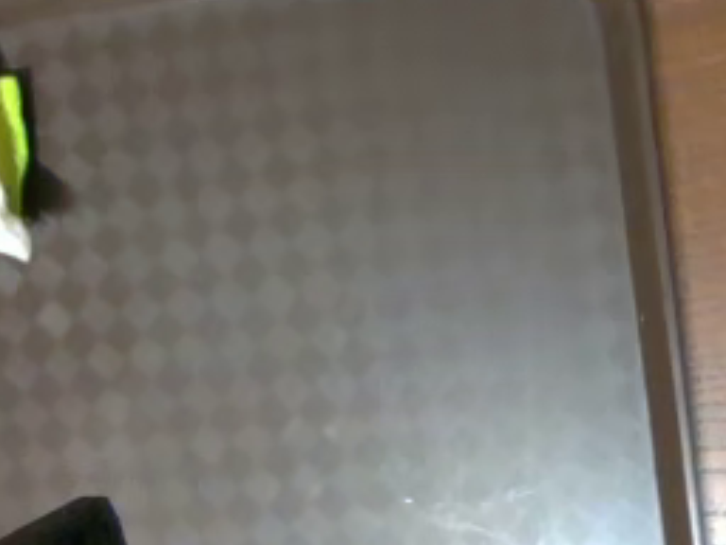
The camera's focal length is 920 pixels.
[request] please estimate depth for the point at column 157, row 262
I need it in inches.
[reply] 14.3 in.
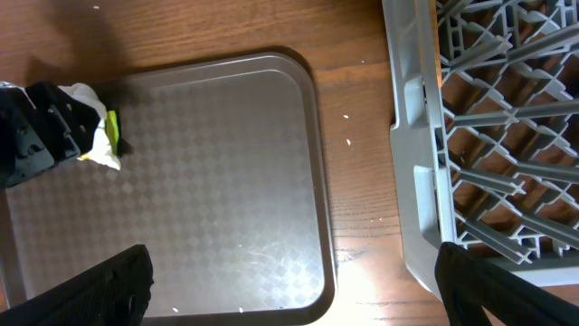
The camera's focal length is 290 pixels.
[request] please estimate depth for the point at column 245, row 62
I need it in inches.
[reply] 12.5 in.
